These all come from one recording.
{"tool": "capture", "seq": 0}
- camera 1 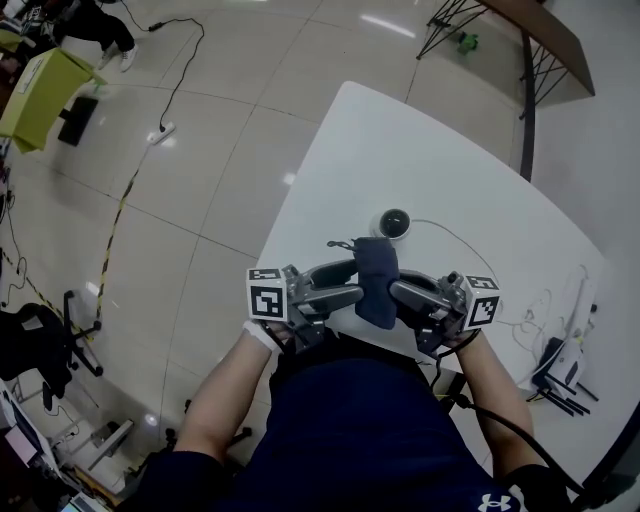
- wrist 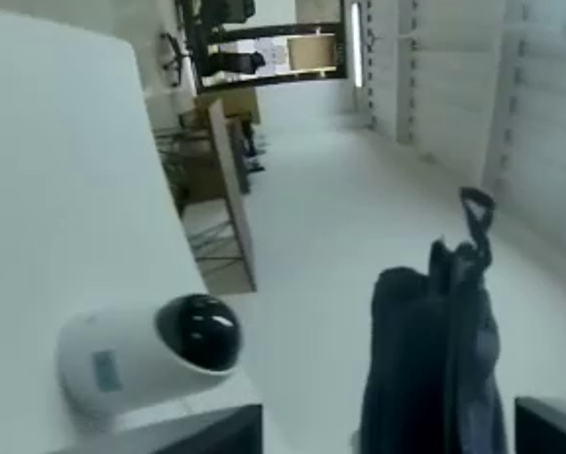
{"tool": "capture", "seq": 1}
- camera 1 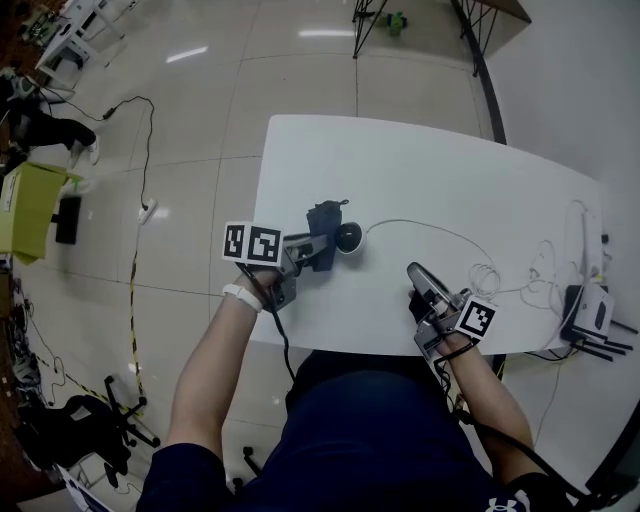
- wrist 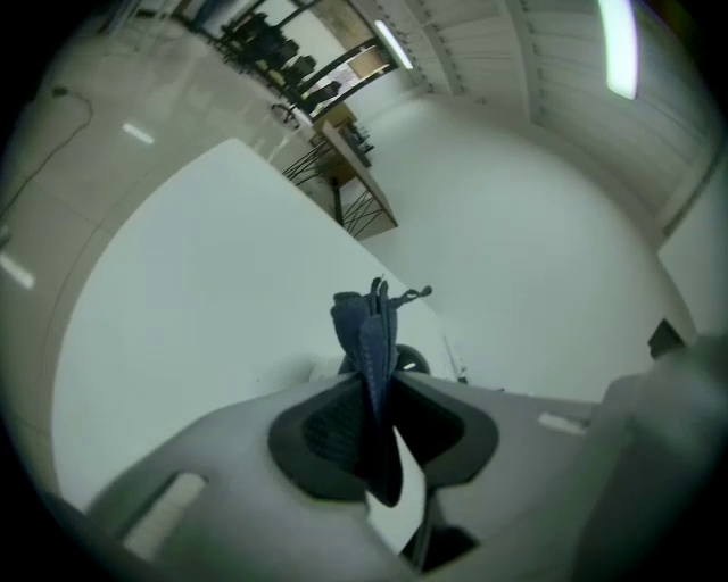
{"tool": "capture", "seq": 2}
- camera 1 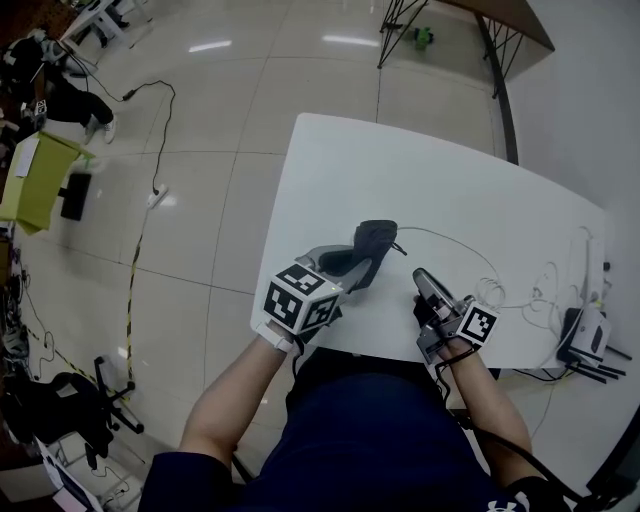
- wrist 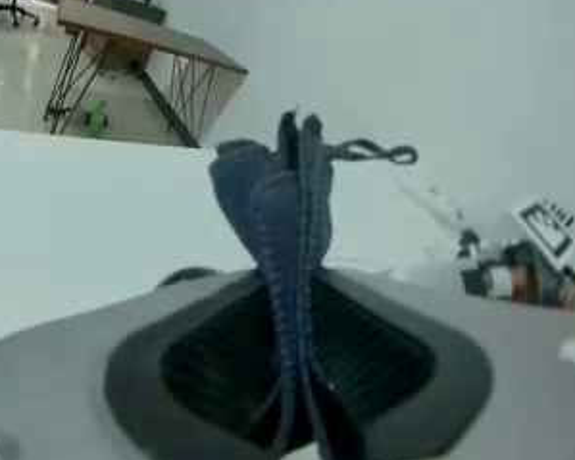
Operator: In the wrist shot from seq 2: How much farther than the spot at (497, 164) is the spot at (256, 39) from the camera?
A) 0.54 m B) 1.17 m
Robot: A) 0.54 m
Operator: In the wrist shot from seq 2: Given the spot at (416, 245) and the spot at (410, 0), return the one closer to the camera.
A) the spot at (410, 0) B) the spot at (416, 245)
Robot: B) the spot at (416, 245)
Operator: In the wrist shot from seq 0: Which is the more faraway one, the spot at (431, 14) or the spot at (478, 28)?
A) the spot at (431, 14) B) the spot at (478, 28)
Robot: A) the spot at (431, 14)
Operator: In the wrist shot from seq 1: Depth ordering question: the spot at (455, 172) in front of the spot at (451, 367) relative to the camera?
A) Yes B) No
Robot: B) No
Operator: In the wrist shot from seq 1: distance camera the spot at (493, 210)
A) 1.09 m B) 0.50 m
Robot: A) 1.09 m
